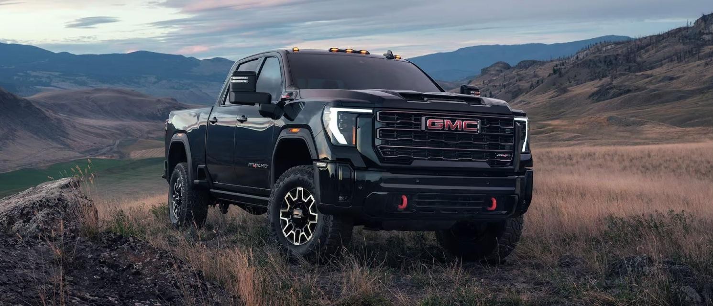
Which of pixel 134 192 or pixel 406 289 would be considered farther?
pixel 134 192

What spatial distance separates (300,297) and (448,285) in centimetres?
158

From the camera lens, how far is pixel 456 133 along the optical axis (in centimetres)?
659

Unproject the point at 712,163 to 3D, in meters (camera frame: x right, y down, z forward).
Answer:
(13.32, 0.40, 28.30)

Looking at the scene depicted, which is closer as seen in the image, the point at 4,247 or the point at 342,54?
the point at 4,247

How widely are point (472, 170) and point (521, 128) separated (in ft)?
2.42

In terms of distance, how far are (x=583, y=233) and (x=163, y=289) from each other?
18.4 feet

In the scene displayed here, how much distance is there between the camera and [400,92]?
666cm

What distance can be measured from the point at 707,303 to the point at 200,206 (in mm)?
6328

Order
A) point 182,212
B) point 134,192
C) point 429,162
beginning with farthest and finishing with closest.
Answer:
point 134,192
point 182,212
point 429,162

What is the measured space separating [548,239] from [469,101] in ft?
8.23

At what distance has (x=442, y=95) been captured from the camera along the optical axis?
664 centimetres

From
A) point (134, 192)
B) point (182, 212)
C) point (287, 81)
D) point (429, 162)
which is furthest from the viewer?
point (134, 192)

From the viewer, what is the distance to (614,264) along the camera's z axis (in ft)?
21.8

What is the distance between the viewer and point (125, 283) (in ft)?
17.1

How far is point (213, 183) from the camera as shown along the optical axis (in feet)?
29.8

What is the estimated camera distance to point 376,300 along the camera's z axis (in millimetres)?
5426

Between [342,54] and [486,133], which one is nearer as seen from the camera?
[486,133]

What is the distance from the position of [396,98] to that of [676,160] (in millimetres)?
27567

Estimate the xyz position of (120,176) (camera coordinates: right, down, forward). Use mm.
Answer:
(-20682, 2031, 66188)

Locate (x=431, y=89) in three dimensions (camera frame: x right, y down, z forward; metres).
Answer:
(0.83, -0.70, 8.38)

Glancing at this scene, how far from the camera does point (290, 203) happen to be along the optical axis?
7.07m

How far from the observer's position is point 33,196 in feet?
28.1
